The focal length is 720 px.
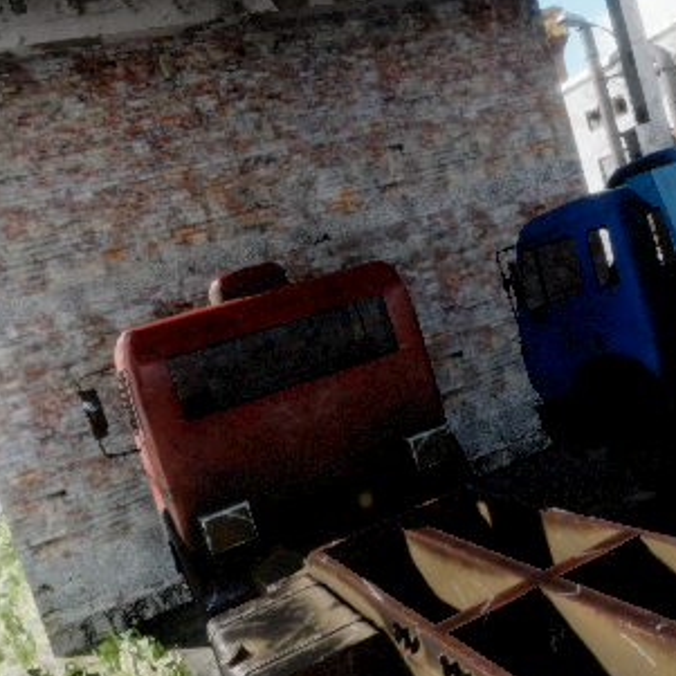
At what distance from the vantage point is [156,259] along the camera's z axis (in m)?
10.3

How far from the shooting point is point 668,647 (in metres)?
2.89

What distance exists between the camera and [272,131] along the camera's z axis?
36.1 ft

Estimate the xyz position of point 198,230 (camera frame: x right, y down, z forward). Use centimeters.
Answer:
(-202, -154, 1052)

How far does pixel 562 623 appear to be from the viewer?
3.58 metres

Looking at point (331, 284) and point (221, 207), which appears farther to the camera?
point (221, 207)

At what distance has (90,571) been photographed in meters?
9.69

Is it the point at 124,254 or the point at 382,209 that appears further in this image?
the point at 382,209

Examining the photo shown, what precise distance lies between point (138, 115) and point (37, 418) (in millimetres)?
4435

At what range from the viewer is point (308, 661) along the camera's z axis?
407 cm

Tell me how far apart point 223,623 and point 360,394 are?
8.94ft

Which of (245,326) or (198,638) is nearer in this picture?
(245,326)

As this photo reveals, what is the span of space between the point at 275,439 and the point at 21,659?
18.8 feet

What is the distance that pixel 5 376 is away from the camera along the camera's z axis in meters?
9.51

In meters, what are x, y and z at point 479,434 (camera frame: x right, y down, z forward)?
(2.36, 1.63, 11.90)

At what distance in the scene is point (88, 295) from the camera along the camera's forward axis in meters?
9.94

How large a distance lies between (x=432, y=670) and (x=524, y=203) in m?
10.1

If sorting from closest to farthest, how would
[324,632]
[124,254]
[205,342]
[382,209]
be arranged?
[324,632] < [205,342] < [124,254] < [382,209]

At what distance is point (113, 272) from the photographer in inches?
397

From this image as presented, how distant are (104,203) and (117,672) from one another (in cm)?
609

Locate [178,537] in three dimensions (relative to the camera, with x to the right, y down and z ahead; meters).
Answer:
(-1.46, 1.84, 6.51)

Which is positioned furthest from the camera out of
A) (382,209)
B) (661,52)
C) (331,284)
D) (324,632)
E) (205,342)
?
(661,52)

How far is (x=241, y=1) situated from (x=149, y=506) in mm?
7135
